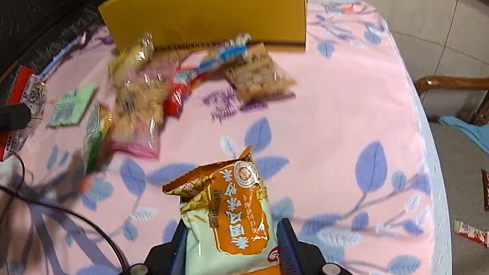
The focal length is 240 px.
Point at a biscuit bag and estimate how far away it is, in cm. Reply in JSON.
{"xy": [233, 249], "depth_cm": 10.4}
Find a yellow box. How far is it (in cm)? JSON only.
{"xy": [199, 4], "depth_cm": 26.7}
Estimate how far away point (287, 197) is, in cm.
19.2
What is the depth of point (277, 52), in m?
0.310
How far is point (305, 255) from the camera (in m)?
0.086
